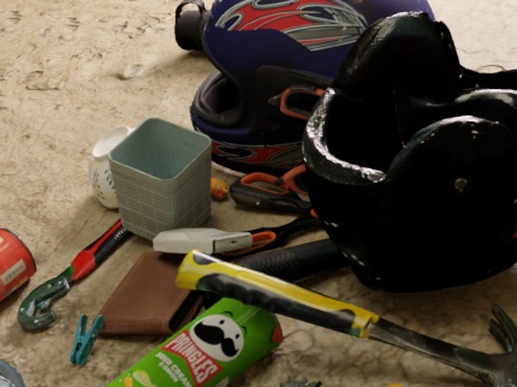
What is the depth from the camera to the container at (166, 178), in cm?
123.7
